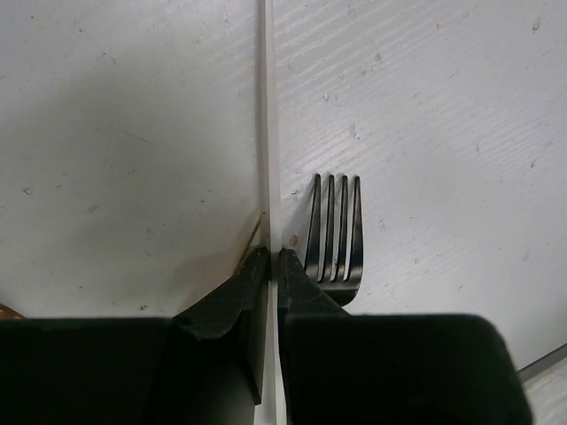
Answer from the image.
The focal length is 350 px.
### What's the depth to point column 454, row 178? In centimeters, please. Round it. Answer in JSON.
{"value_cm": 16}

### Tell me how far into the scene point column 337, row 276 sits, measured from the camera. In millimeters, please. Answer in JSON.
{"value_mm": 149}

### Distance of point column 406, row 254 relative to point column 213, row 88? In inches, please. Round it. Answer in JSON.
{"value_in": 5}

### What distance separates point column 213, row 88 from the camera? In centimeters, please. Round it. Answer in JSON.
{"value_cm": 11}

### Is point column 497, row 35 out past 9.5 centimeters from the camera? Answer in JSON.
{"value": true}

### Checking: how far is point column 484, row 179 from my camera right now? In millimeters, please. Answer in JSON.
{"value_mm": 163}

